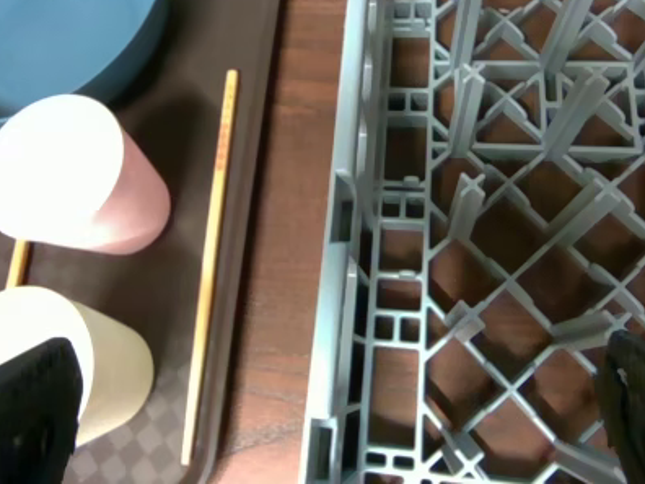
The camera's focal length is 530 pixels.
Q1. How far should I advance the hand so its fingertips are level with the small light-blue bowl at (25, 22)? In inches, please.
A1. 13.5 inches along the approach axis.

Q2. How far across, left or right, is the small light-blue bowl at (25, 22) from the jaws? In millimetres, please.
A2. Just about 234 millimetres to the left.

